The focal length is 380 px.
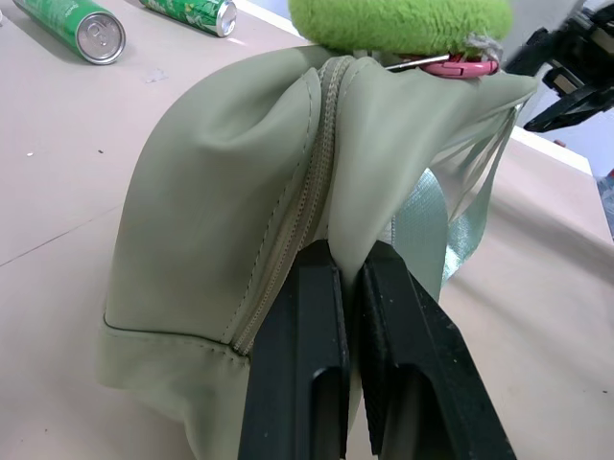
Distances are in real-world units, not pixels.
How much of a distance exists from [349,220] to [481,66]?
65mm

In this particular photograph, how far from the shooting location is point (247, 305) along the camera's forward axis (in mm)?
105

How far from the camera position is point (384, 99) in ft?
0.304

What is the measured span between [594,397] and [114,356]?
0.978 ft

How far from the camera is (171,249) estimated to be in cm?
9.8

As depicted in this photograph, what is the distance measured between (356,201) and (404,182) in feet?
0.041

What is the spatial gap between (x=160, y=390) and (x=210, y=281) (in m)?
0.048

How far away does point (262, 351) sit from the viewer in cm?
6.3

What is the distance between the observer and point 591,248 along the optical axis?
41.7 centimetres

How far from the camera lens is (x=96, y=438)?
150 mm

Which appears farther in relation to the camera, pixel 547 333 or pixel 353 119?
pixel 547 333

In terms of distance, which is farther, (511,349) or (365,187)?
(511,349)

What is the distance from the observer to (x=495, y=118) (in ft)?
0.449

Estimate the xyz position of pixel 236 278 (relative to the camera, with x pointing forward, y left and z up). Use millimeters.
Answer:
(103, 19, -13)

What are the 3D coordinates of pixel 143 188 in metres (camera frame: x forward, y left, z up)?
(0.094, 0.041, 0.011)

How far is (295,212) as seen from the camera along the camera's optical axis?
3.80 inches

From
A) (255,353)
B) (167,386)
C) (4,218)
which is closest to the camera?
(255,353)

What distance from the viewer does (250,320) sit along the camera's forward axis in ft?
0.346

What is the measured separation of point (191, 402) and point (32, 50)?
42.6cm

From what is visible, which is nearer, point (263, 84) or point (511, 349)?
point (263, 84)

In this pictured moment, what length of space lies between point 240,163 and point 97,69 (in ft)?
1.292

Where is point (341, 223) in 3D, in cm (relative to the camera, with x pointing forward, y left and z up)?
(8.3, -0.7, 0.2)

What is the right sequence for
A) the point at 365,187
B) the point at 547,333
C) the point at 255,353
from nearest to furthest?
1. the point at 255,353
2. the point at 365,187
3. the point at 547,333
